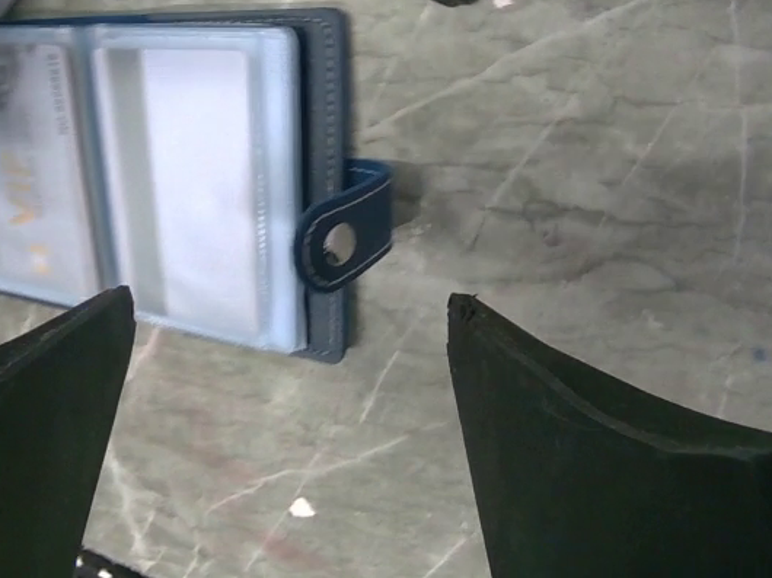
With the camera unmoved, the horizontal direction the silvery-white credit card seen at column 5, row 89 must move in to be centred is right.
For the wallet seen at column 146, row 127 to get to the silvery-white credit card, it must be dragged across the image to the left.
